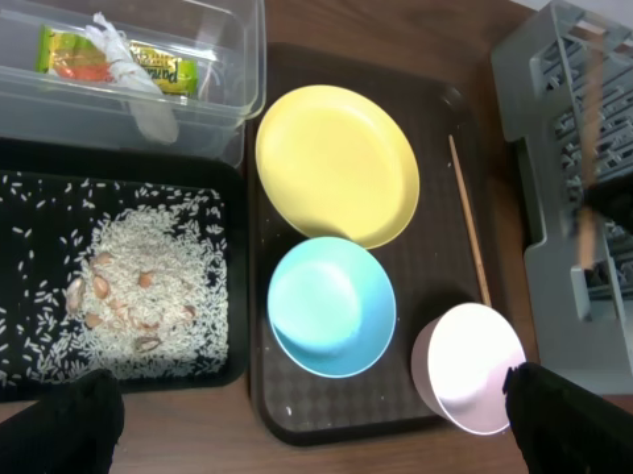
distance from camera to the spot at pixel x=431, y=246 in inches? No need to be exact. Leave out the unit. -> 19
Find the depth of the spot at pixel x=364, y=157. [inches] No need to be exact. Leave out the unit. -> 19
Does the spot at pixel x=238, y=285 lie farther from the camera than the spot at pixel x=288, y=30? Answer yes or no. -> no
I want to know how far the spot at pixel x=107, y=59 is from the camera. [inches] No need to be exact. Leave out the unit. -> 14
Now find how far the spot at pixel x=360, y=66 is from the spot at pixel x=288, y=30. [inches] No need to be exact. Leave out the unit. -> 4
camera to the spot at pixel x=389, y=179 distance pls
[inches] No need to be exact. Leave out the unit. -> 19
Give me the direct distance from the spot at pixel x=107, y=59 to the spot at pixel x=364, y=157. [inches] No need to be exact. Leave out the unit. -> 10
